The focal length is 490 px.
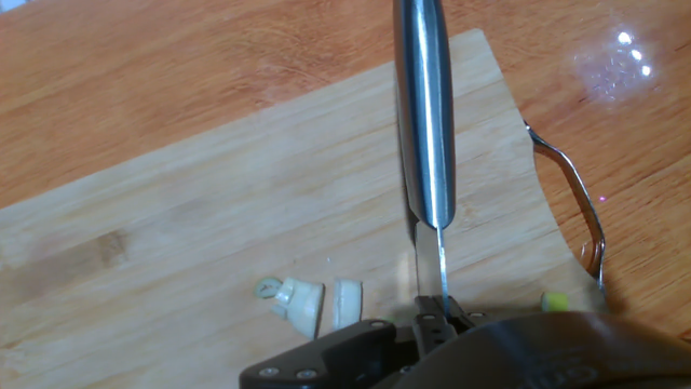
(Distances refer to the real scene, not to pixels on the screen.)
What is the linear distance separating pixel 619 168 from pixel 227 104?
0.25m

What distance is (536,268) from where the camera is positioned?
0.930ft

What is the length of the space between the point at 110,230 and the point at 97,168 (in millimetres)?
46

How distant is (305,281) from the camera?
279mm

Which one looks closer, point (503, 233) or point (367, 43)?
point (503, 233)

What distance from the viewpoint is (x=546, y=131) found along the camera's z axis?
1.016 ft

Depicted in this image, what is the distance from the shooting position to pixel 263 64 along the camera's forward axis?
0.31 metres

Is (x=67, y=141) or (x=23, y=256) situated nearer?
(x=23, y=256)

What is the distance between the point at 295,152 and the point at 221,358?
124 millimetres

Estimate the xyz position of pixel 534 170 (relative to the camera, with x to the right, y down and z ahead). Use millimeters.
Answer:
(109, -16, 291)

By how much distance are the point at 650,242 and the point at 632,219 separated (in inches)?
0.68

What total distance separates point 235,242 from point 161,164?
65mm

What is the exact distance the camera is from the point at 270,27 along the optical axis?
1.041 ft

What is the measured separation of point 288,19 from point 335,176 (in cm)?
11.1

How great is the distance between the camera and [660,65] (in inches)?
12.43

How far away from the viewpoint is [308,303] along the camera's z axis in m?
0.26

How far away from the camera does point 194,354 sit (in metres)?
0.28

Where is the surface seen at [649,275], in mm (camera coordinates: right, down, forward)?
(180, 48, 297)

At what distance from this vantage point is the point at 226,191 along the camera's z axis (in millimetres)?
287

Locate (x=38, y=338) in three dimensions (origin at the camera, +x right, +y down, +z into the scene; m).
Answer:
(-0.177, 0.080, 0.275)
